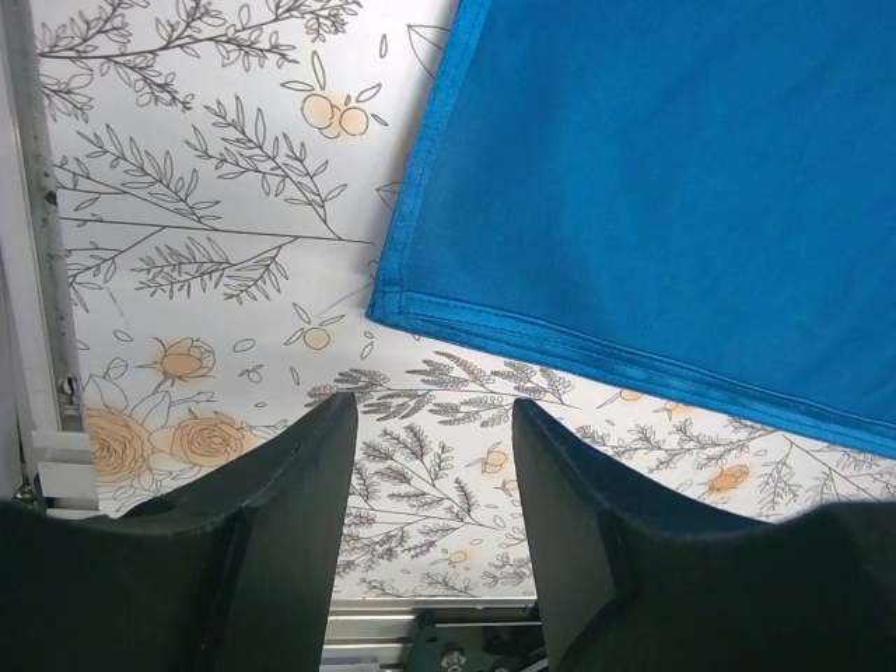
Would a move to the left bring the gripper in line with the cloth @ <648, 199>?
no

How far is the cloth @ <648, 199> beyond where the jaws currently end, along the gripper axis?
approx. 2.9 in

